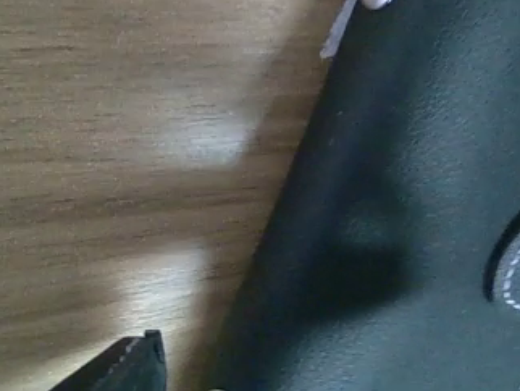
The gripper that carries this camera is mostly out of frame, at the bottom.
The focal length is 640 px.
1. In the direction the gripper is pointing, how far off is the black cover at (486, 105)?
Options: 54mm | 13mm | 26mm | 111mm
26mm
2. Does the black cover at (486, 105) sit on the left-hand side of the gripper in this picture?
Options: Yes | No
No
